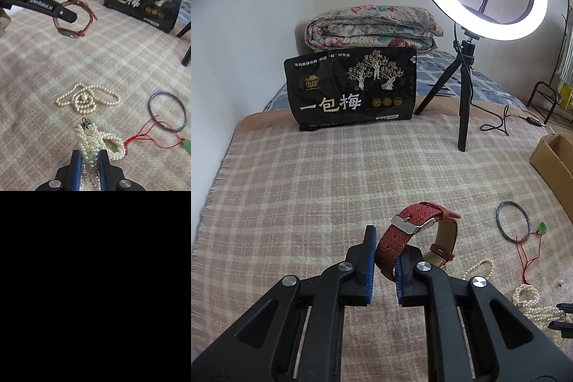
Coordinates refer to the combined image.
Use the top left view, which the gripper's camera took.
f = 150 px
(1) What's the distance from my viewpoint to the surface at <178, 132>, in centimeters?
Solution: 19.5 cm
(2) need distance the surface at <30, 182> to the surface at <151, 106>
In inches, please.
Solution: 7.7 in
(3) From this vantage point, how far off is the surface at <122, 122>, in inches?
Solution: 7.8 in
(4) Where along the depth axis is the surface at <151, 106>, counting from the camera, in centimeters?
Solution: 21.8 cm
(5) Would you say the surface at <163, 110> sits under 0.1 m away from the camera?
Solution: no
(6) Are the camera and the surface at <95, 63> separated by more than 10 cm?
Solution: yes
